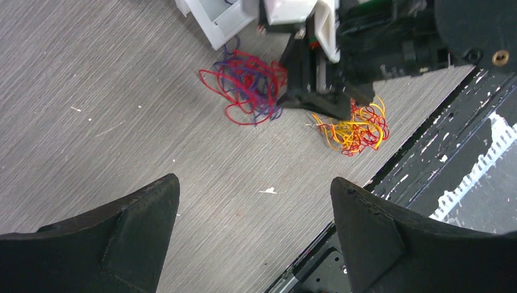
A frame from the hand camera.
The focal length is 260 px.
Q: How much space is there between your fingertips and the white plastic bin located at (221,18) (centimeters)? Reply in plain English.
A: About 18.5 centimetres straight-line.
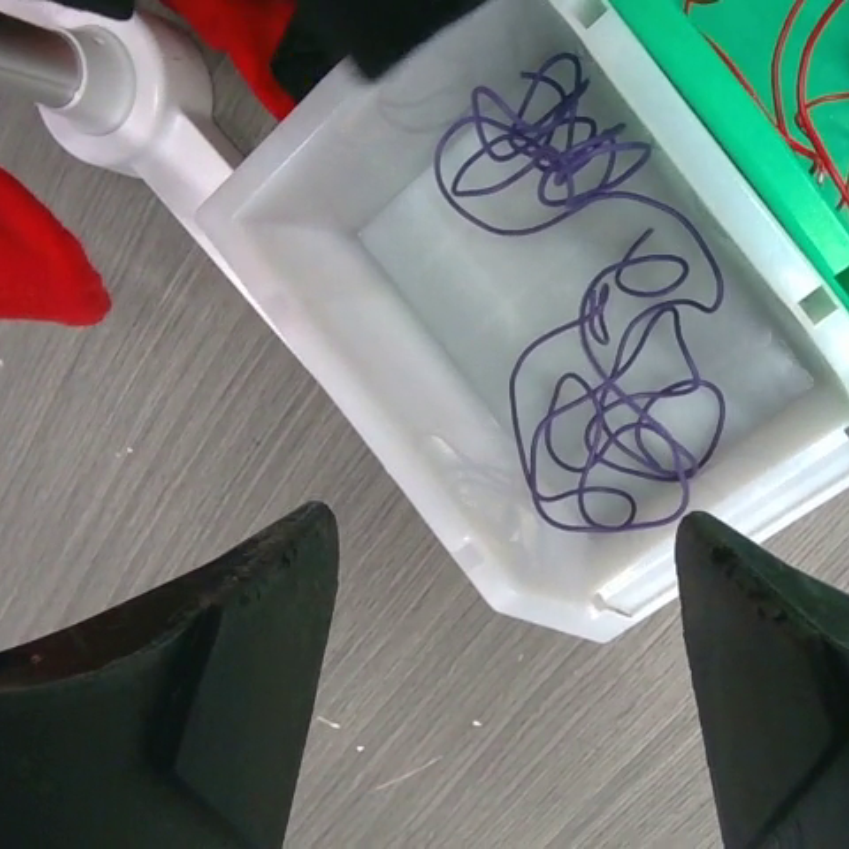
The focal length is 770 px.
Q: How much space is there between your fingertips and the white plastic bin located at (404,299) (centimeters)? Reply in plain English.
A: About 15.1 centimetres straight-line.
